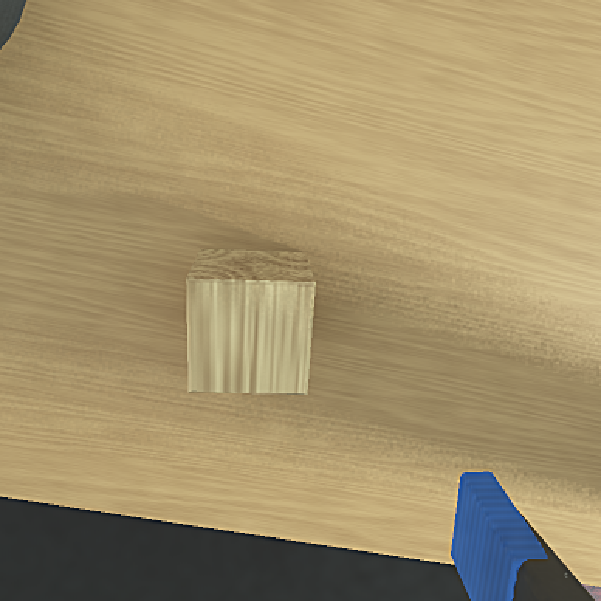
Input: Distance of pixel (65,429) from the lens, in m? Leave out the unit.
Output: 0.263
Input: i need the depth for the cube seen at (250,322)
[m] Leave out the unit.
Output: 0.195
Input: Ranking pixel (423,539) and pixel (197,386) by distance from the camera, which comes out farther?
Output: pixel (423,539)
